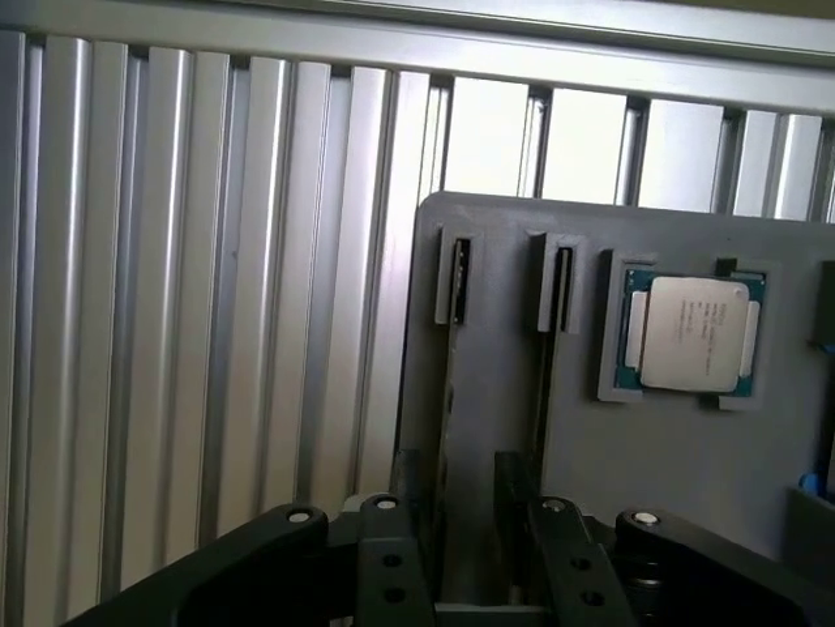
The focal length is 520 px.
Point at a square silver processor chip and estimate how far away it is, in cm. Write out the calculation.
Pixel: (694, 338)
Opposite edges: (688, 389), (700, 279)
Span in the image = √((700 − 688)² + (389 − 279)²) = 111 px
Real span ≈ 4.1 cm
Distance = focal length × real span / span in the image = 520 × 4.1 / 111 = 19.2 cm
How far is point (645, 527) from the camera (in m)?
0.100
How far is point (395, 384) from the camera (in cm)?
21.3
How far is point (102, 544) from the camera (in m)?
0.217
